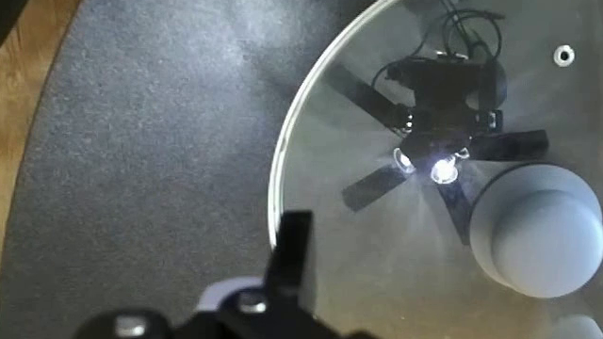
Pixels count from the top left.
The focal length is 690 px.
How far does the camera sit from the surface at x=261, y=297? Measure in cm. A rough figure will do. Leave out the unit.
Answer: 12
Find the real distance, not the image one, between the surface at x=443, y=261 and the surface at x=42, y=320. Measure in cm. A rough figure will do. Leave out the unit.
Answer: 22
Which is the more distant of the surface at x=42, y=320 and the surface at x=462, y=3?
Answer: surface at x=42, y=320
